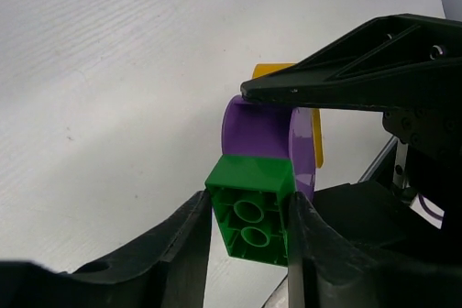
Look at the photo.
How close are the fingertips to the green brick, distance-wise?
-> 1.7 cm
Along the approach vector, what's the offset from the TCP to the purple lego?
(A) 2.4 cm
(B) 1.3 cm
-> A
Estimate how far the purple lego sits to the left or right of the gripper tips.
-> Right: 0.5 cm
